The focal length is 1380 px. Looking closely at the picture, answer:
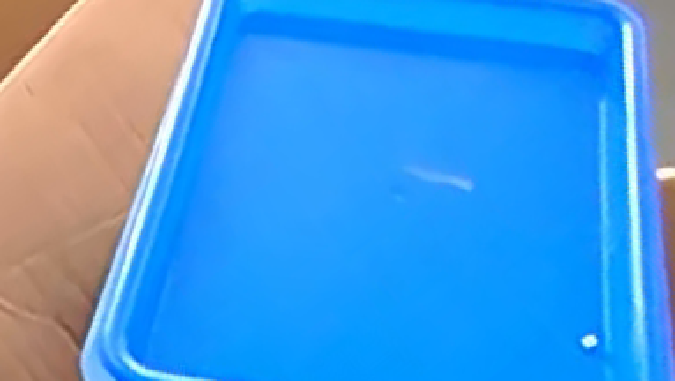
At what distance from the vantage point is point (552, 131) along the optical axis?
775 mm

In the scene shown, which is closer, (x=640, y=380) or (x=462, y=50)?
(x=640, y=380)

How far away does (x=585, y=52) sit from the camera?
80.1 cm

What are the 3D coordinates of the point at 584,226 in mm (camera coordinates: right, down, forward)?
(126, 19, 724)

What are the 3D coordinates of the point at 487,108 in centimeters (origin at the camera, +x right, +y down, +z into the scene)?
(8.5, -4.7, 80.4)

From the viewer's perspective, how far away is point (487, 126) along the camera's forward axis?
797mm

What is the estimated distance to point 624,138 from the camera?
744mm

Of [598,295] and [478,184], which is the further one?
[478,184]

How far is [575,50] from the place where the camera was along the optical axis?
803 millimetres

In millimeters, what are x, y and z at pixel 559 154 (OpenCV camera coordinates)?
(119, -19, 760)

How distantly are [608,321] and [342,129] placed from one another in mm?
211

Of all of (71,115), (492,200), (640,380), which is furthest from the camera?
(71,115)

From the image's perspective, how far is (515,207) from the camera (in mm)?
746

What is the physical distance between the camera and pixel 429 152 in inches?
31.43

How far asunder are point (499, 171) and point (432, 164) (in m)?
0.037

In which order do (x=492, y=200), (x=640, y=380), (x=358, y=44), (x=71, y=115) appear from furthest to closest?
(x=71, y=115) → (x=358, y=44) → (x=492, y=200) → (x=640, y=380)

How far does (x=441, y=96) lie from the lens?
2.680 ft

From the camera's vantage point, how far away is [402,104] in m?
0.817

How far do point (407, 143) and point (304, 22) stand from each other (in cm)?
10.4

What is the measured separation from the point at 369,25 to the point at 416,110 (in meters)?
0.067

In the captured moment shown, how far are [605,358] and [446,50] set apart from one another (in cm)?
23.7

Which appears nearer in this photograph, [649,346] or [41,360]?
[649,346]

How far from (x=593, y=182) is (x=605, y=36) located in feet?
0.349
